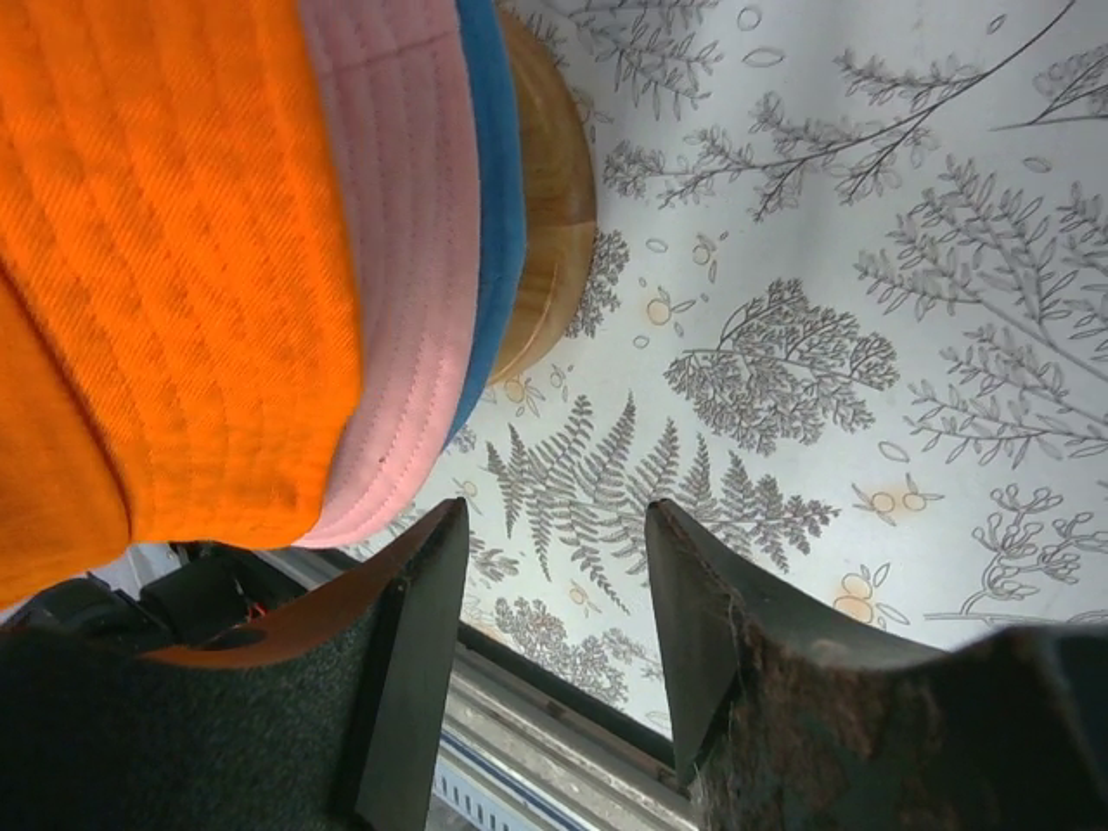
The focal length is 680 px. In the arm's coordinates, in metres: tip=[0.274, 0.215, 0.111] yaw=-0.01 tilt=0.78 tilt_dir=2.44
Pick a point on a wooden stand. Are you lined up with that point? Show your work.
Wooden stand: at (560, 186)
Going straight down, the gripper lands at: (748, 379)
Error right in the picture ≈ -0.067 m
Error up in the picture ≈ 0.059 m
Picture right, in the arm's axes = (cos(yaw), sin(yaw)) = (cos(-0.01), sin(-0.01)) = (1.000, -0.010)
Picture up, in the arm's axes = (-sin(yaw), cos(yaw)) = (0.010, 1.000)
Move = error right · picture right + error up · picture up = -0.067 · (1.000, -0.010) + 0.059 · (0.010, 1.000) = (-0.066, 0.060) m
Goal = tip + move = (0.274, 0.215) + (-0.066, 0.060) = (0.208, 0.275) m
Length of the move = √((-0.066)² + 0.060²) = 0.089 m
Lined up (within 0.02 m)? 0.089 ≥ 0.02, so no
